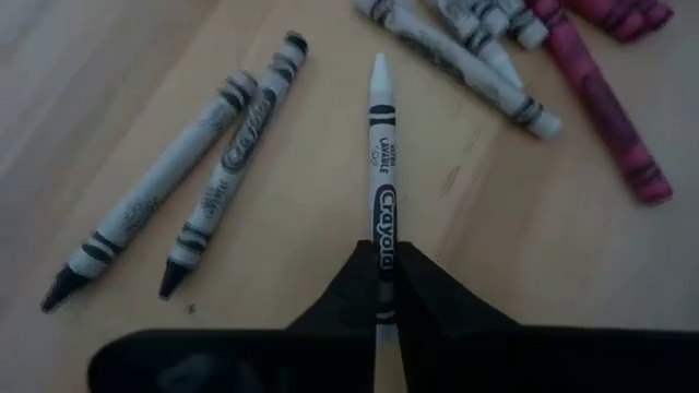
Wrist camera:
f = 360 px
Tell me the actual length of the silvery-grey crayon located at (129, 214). 3.6 inches
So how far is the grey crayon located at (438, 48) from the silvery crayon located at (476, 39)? 0.6 inches
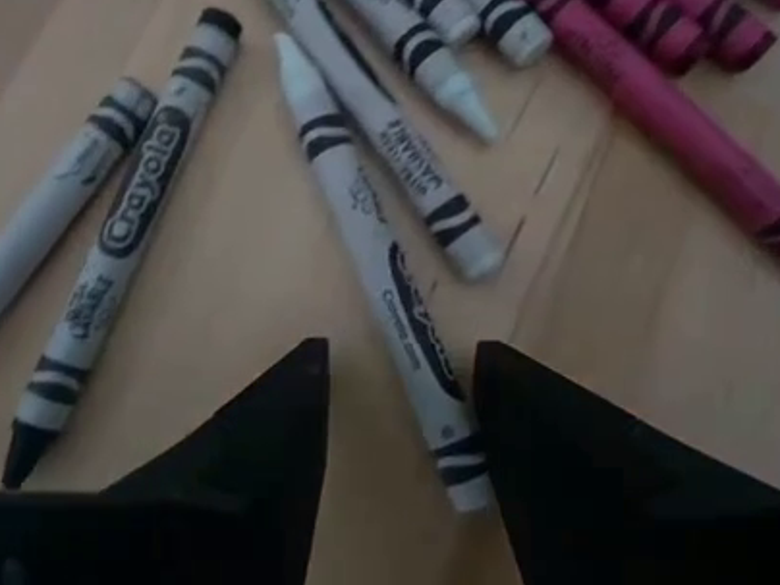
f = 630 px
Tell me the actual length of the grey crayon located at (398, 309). 3.5 inches
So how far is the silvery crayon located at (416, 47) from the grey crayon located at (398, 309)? 1.9 inches
